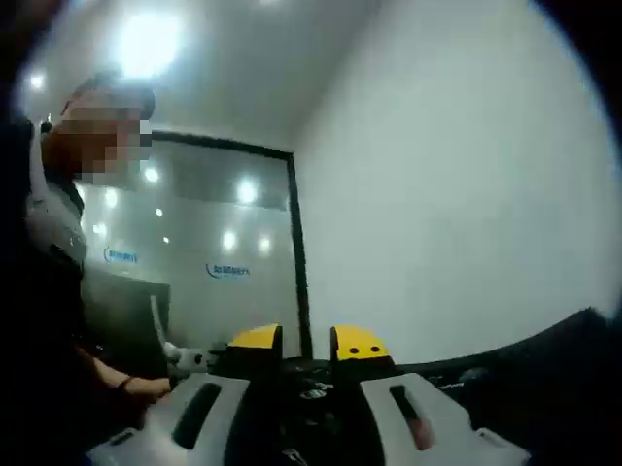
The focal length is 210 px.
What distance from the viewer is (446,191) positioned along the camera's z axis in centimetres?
52.6

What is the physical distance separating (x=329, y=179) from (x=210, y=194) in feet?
2.42

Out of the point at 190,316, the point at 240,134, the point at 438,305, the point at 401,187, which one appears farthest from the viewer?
the point at 240,134

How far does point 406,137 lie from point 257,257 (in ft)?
3.22

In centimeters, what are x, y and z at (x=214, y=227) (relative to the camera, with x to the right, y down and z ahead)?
(-55.6, -3.5, 110.1)

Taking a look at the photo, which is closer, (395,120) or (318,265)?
(395,120)

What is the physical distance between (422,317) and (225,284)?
3.057 feet

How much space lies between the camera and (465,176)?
18.21 inches

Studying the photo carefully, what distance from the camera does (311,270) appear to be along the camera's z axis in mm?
1163

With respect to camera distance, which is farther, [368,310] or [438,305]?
[368,310]

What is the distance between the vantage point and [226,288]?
3.296 ft

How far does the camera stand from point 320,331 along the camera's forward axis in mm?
1005

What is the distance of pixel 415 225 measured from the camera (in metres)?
0.63

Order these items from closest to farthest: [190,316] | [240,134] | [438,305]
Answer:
[438,305], [190,316], [240,134]

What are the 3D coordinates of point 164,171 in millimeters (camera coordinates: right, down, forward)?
(-956, -410, 1058)

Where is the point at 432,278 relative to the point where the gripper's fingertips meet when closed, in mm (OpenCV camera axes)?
(368, 83, 417)

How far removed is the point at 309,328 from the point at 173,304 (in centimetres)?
75.7

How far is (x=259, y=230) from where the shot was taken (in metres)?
1.24

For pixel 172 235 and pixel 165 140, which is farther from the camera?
pixel 165 140

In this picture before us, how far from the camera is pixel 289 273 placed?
121.2 cm

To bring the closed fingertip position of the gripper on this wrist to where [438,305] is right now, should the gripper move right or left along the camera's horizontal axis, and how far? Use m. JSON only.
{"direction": "right", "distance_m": 0.378}

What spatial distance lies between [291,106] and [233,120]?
17.17 inches

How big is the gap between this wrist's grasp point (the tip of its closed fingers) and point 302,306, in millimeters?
1075

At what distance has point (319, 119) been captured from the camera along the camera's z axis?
126.9cm

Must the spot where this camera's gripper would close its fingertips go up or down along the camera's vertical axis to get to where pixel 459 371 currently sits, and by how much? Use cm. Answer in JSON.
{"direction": "down", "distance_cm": 20.6}

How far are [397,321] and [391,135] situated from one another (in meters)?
0.73

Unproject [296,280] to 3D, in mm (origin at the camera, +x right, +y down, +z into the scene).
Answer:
(-80, 278, 1208)
